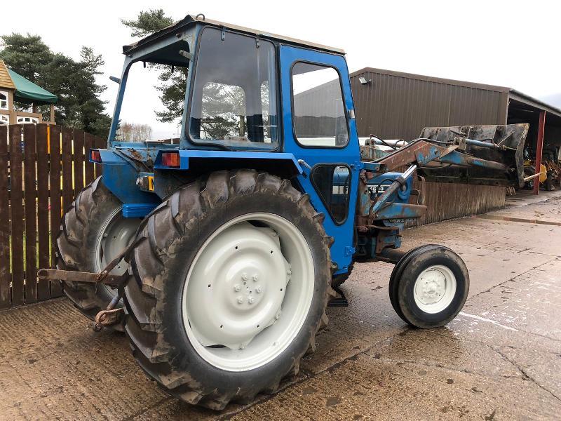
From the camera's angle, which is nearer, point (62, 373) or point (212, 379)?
point (212, 379)

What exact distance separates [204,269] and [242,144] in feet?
3.03

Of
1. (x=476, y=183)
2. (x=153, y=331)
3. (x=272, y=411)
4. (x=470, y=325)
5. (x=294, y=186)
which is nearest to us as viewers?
(x=153, y=331)

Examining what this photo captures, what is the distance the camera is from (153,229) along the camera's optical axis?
88.9 inches

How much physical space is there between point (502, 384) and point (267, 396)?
65.4 inches

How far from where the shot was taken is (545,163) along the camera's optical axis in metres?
22.5

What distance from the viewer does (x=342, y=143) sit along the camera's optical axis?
3453mm

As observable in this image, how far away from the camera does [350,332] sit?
3.81 metres

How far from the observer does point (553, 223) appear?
11.0 meters

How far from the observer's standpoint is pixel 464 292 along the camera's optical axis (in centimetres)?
392

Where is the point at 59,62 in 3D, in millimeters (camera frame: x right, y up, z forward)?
(-14263, 9546, 27094)

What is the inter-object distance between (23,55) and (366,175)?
1232 inches

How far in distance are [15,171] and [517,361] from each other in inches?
189

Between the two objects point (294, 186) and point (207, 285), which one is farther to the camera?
point (294, 186)

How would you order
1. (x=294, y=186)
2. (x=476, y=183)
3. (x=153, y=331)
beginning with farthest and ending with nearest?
(x=476, y=183)
(x=294, y=186)
(x=153, y=331)

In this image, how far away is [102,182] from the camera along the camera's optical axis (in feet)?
11.1

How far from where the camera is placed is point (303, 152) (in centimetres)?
318

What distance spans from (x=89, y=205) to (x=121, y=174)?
1.33ft

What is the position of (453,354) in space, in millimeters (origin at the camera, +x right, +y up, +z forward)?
(1401, -1168, 3395)

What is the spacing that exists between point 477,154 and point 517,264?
8.92ft

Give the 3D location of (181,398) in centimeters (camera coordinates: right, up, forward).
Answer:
(-53, -101, 226)

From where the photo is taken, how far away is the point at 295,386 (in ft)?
9.34

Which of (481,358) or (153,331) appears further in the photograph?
(481,358)
